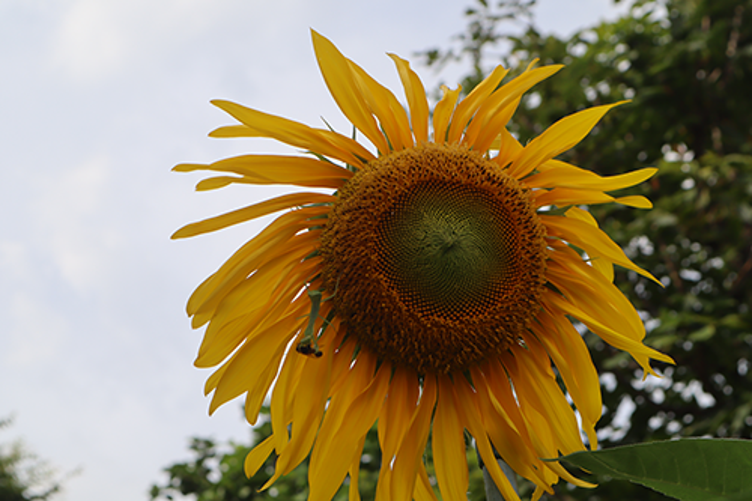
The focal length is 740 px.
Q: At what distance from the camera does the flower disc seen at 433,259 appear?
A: 34.7 centimeters
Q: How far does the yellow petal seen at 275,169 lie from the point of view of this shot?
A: 35.4 centimeters
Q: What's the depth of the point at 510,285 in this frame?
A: 35.5 centimeters
